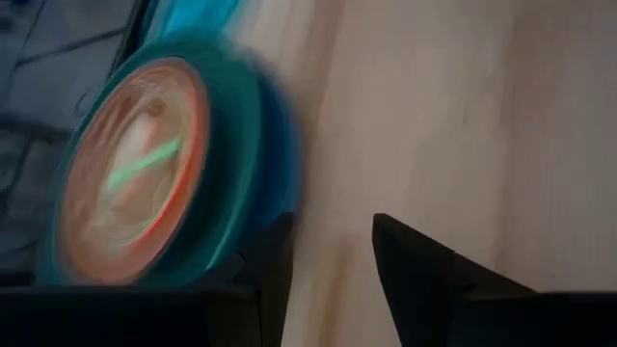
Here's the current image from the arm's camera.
What distance is the point at column 456, row 52 from the camera at? A rough figure will do.
Answer: Around 188 mm.
Depth estimate for the point at column 158, row 94, please. A rough figure will do.
Answer: It's 260 mm away.
What distance is the point at column 306, row 77 from the camera at? A rough figure will do.
Answer: About 238 mm.
Need the farther of the point at column 230, row 178 and the point at column 440, row 228 from the camera.
Answer: Probably the point at column 230, row 178.
Compare the depth of the point at column 530, row 96 and the point at column 213, row 62. Which is farther?
Answer: Looks like the point at column 213, row 62.
